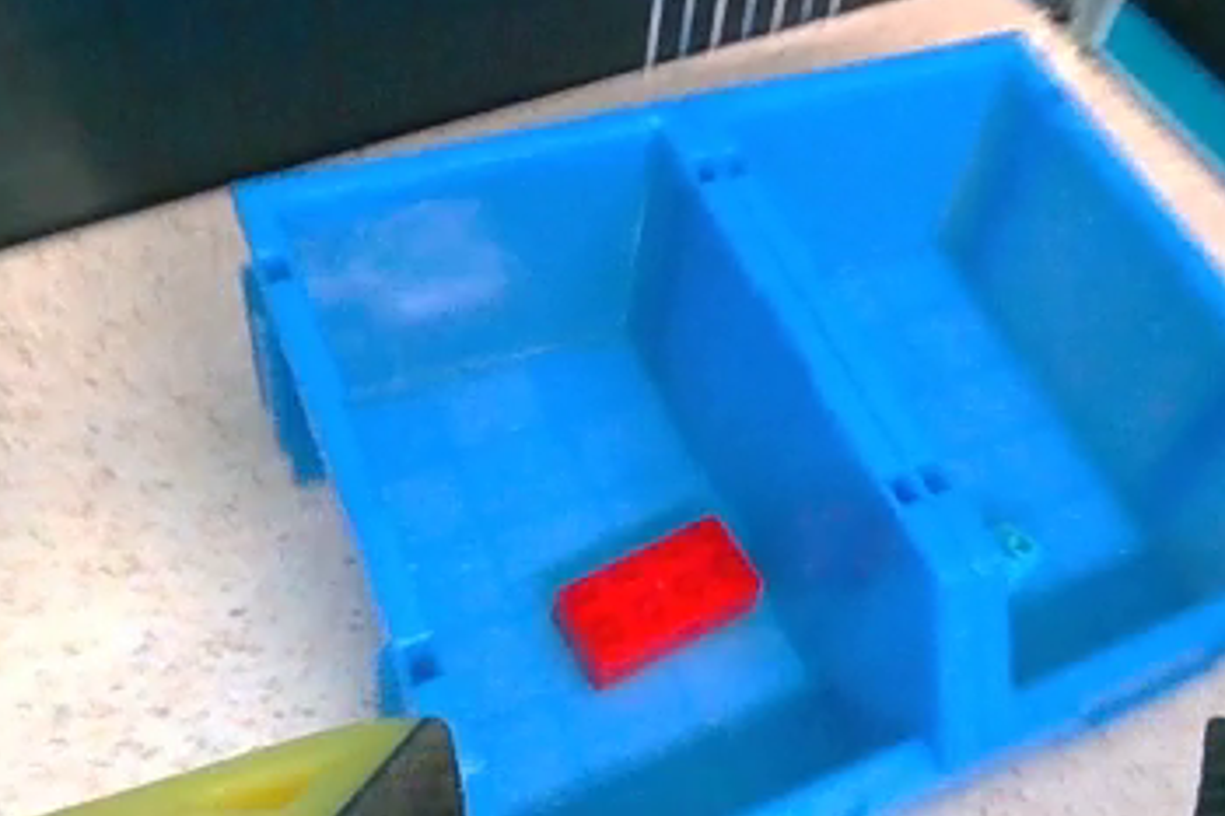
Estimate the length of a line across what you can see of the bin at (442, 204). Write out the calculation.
Real size: about 24.6 cm
Opposite edges: (706, 93), (941, 786)
Size in pixels = sqrt((941 - 706)^2 + (786 - 93)^2) = 732 px
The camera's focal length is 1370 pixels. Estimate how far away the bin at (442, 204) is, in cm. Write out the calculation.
Distance = focal length * real size / size in pixels = 1370 * 24.6 / 732 = 46.0 cm
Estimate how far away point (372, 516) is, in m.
0.358
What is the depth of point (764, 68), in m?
0.692
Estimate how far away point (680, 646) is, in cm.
46.4
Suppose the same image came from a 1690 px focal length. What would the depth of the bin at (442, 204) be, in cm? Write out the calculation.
Distance = focal length * real size / size in pixels = 1690 * 24.6 / 732 = 56.8 cm
